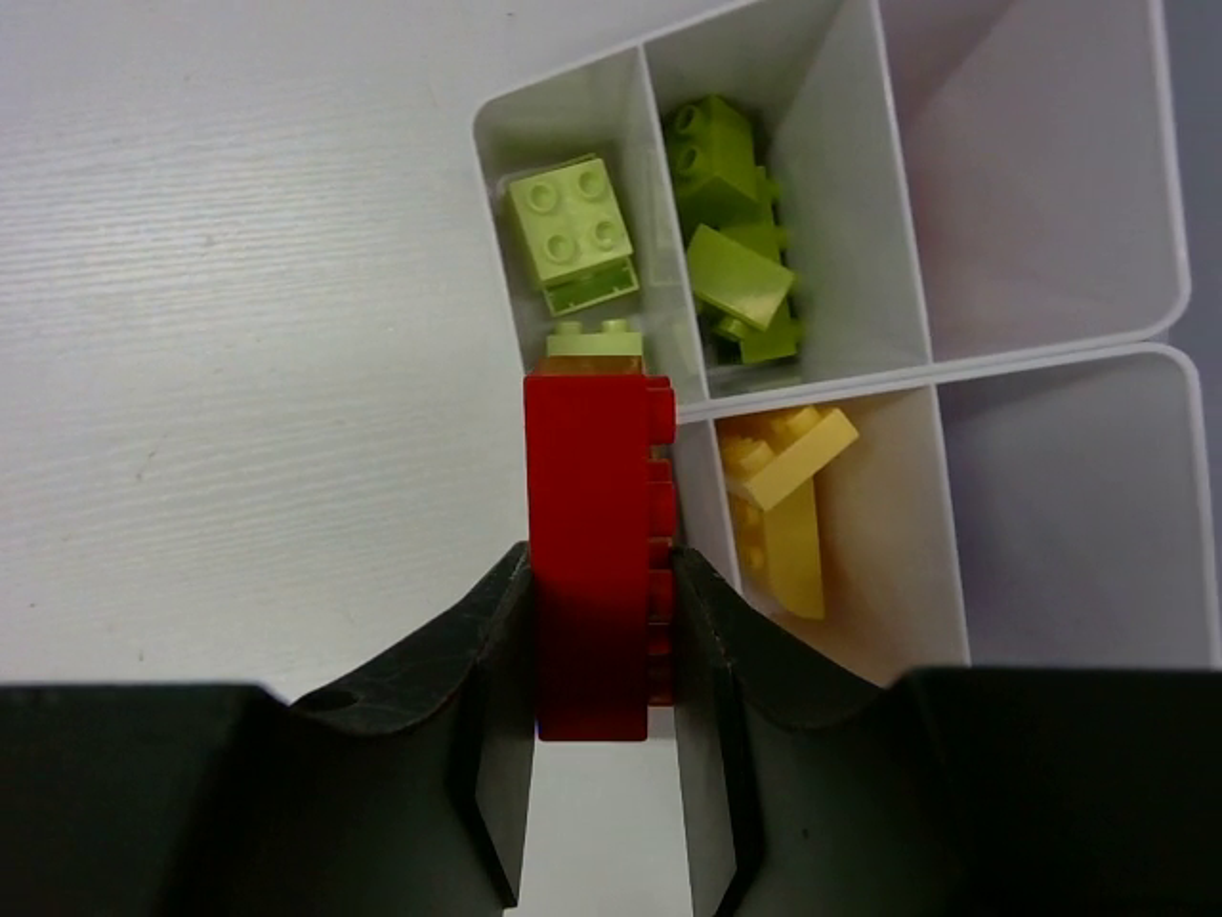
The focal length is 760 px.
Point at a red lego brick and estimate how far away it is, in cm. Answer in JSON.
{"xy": [600, 488], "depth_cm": 11.8}
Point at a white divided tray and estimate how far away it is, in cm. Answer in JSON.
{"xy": [969, 153], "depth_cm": 21.9}
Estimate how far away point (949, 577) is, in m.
0.184
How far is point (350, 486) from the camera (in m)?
0.280
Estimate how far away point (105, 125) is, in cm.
26.0
